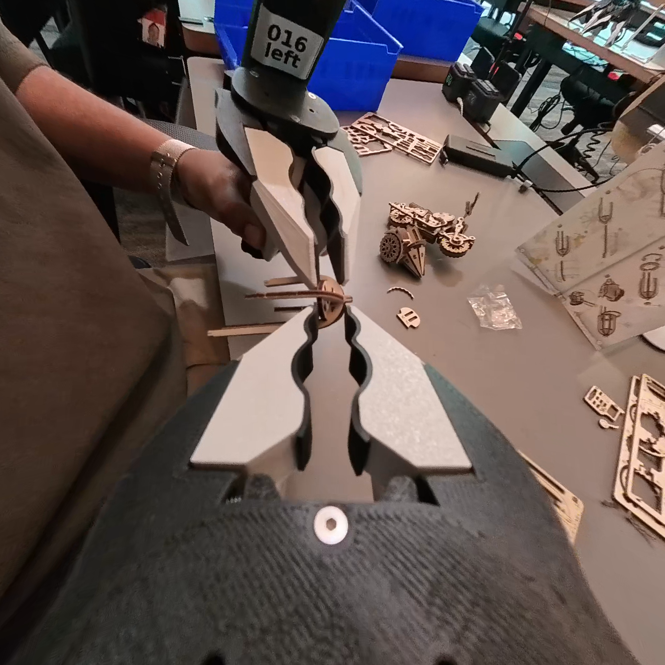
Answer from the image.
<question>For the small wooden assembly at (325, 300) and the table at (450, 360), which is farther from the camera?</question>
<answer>the table</answer>
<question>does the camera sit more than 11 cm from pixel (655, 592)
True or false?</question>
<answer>true</answer>
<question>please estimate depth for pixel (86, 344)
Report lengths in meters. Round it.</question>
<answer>0.17 m</answer>
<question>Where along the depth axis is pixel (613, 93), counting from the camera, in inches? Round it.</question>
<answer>54 in</answer>
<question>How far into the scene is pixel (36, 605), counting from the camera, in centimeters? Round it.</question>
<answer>15 cm</answer>
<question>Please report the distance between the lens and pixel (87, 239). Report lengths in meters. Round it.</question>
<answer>0.19 m</answer>
